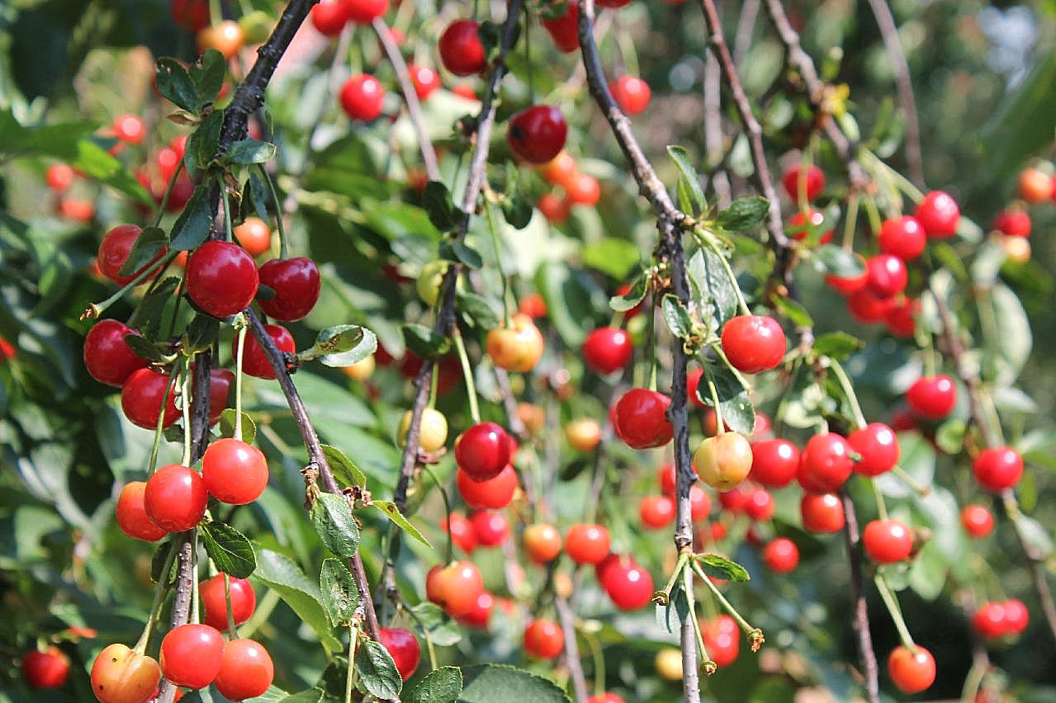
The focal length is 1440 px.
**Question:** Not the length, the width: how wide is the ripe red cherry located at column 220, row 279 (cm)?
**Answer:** around 1.8 centimeters

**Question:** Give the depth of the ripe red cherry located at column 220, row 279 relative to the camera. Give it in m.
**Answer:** around 0.355 meters

